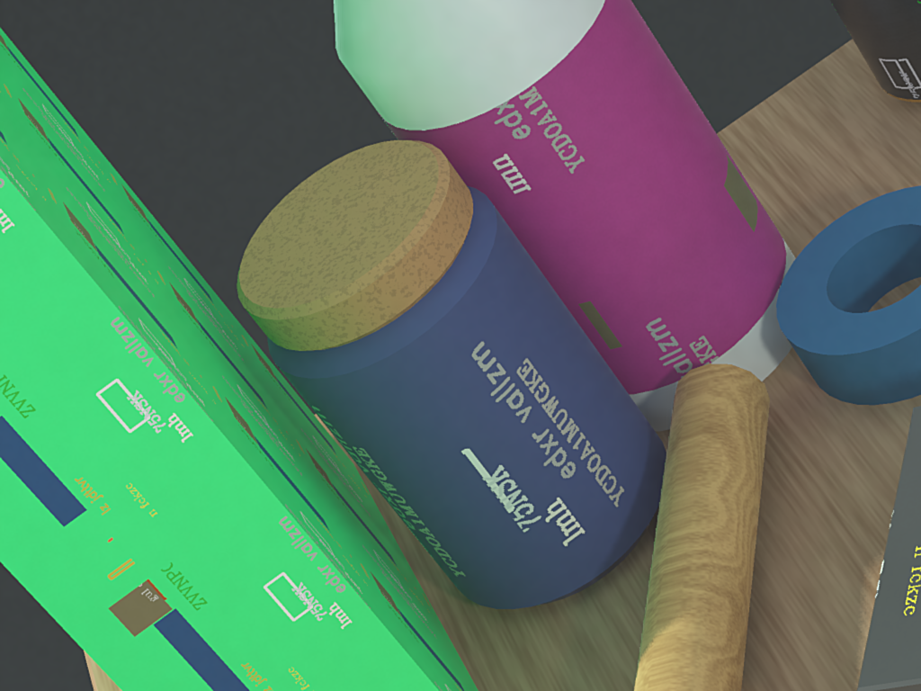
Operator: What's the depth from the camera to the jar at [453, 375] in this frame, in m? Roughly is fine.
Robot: 0.7 meters
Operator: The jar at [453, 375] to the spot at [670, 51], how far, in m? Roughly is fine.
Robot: 1.5 meters
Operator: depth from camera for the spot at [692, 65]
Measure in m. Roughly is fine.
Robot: 2.1 meters
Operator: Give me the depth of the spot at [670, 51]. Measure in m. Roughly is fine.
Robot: 2.1 meters
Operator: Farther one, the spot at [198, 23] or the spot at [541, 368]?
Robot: the spot at [198, 23]
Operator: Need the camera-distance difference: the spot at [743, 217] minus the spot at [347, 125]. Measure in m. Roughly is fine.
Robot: -1.6 meters
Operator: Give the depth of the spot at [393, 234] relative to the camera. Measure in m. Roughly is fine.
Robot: 0.6 meters
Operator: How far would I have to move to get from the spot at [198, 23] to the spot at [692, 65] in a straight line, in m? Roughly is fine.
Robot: 0.7 meters
